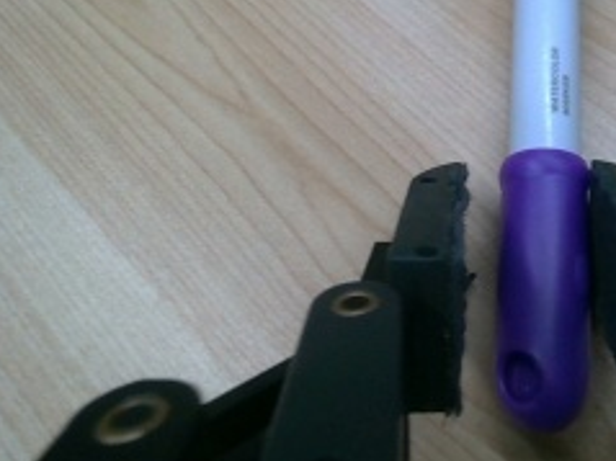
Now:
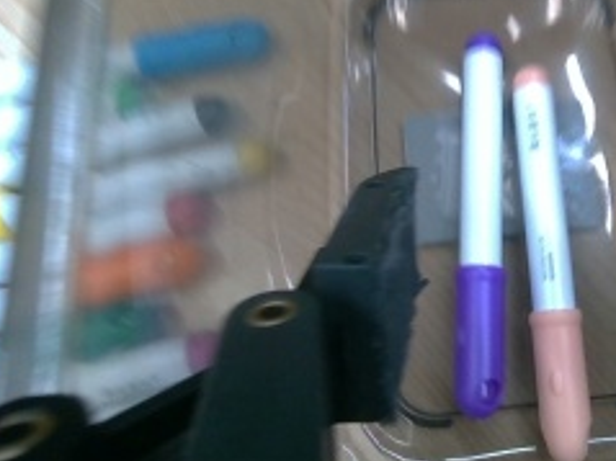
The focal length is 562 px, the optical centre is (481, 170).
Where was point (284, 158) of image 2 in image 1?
out of view
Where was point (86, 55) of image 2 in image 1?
moved
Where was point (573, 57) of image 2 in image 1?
out of view
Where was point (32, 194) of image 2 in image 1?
moved
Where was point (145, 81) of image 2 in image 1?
out of view
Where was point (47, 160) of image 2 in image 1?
moved
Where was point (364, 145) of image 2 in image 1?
out of view
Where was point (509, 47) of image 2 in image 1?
out of view
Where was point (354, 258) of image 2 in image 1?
on the gripper
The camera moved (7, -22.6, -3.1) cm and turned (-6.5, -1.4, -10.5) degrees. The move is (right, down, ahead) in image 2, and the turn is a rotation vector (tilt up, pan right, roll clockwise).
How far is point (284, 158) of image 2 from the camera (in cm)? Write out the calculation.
Match in image 1: out of view, so can't triangulate
Depth by eye ≈ 21.4 cm
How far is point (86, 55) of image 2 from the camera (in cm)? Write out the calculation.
Match in image 1: it moved, so can't triangulate
Depth by eye ≈ 8.4 cm
